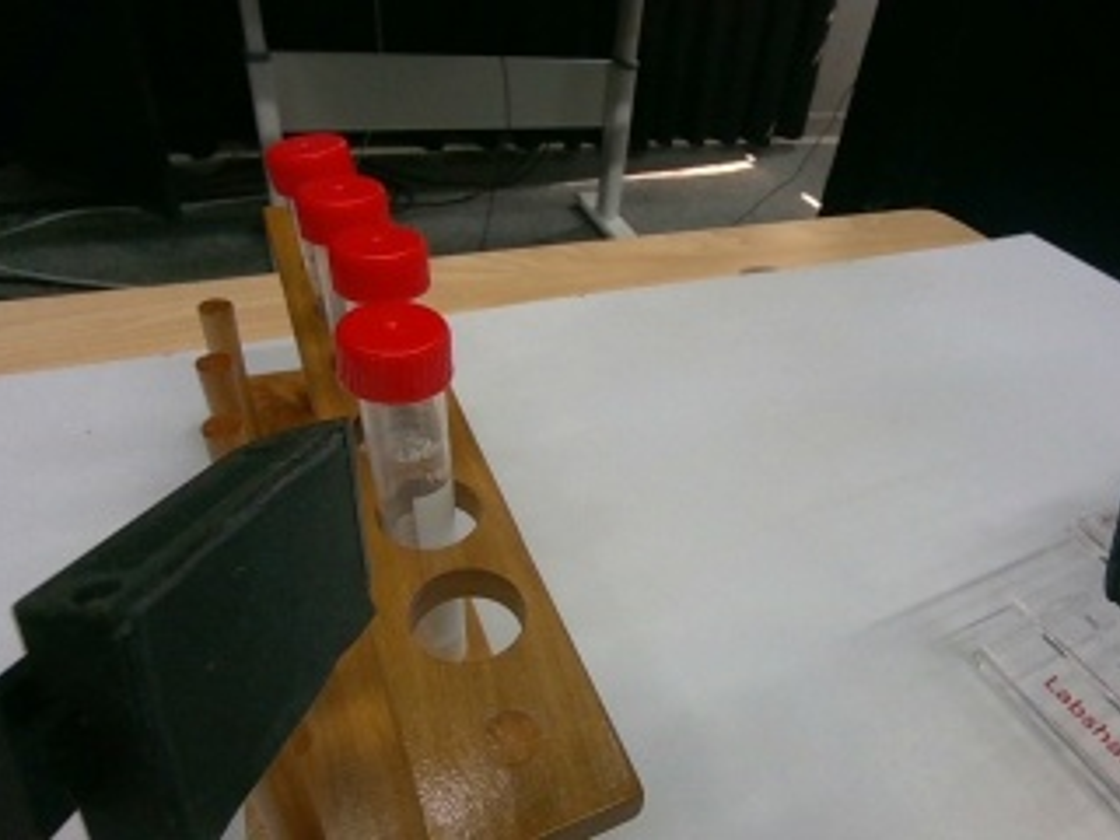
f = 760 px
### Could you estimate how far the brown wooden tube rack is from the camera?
Roughly 12.8 cm.

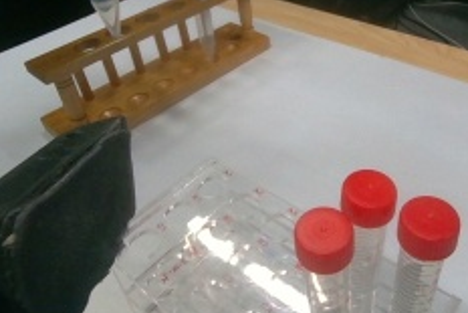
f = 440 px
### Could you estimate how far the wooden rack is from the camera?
Roughly 42.5 cm.

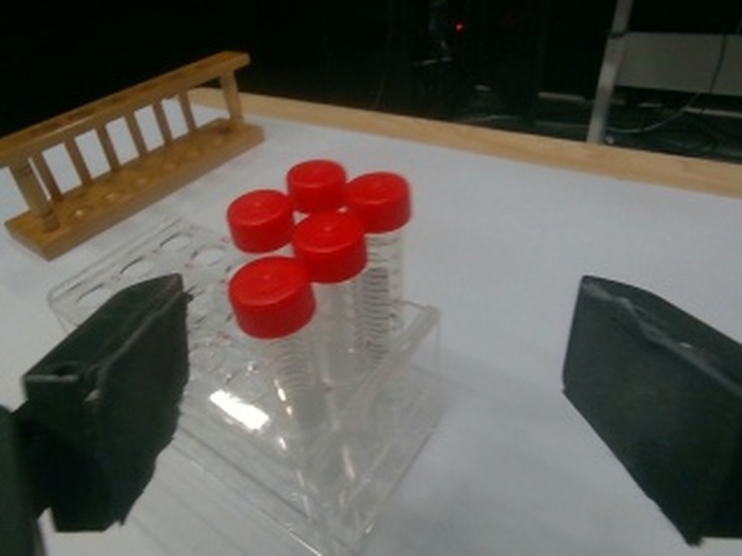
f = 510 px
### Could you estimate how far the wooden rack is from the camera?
Roughly 40.7 cm.

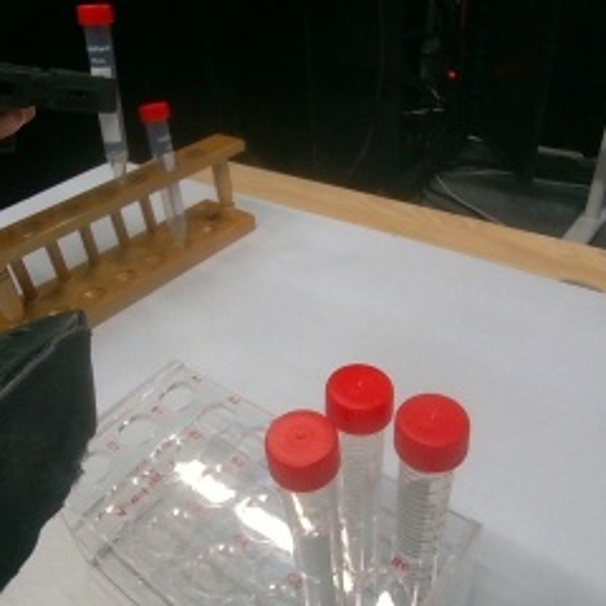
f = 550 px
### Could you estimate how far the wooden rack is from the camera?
Roughly 44.8 cm.

